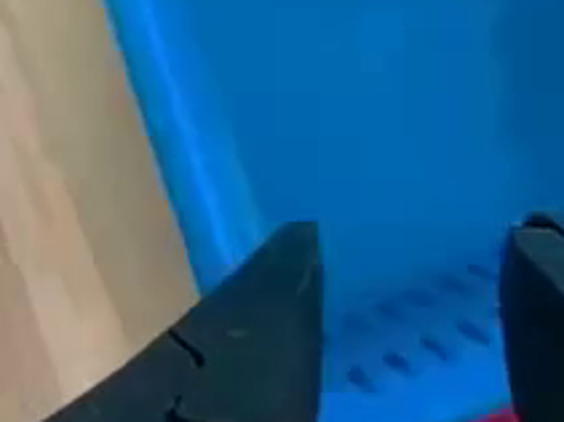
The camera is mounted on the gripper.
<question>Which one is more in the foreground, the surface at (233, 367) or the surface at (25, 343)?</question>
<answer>Closer: the surface at (233, 367)</answer>
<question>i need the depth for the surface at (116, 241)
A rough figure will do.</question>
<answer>Roughly 35 centimetres.</answer>
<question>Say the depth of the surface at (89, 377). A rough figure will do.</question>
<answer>35 centimetres from the camera.</answer>
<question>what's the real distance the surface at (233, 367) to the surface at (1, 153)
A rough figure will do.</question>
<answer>Looks like 29 centimetres.</answer>
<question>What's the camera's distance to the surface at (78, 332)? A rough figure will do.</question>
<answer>The camera is 35 centimetres from the surface at (78, 332).</answer>
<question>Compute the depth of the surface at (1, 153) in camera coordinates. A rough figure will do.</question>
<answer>34 centimetres from the camera.</answer>
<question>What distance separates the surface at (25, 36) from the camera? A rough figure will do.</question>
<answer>Depth: 34 centimetres.</answer>
